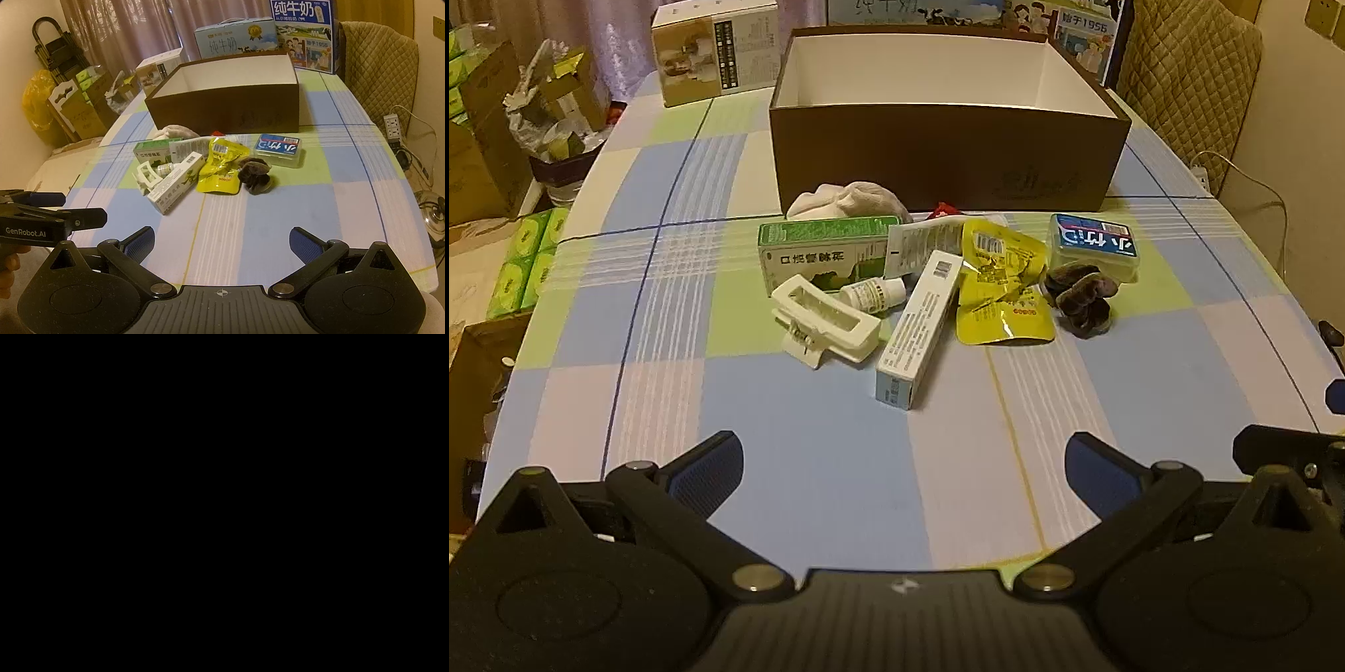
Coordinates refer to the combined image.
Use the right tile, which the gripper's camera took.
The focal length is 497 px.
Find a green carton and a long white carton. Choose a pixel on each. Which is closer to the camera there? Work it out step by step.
Green carton: at (824, 253), depth ≈ 37.8 cm
Long white carton: at (920, 330), depth ≈ 33.9 cm
Comparison: 33.9 < 37.8
Answer: long white carton
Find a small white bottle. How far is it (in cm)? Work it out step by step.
Pixel: (875, 294)
Edges: (847, 303), (905, 287)
Size in pixels = sqrt((905 - 847)^2 + (303 - 287)^2) = 60 px
Actual size ≈ 4.9 cm
Depth = focal length * actual size / size in pixels = 497 * 4.9 / 60 = 40.6 cm
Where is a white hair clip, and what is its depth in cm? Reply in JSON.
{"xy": [824, 322], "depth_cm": 35.3}
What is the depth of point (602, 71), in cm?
133.7
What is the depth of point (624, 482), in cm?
8.1
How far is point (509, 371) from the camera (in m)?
0.608
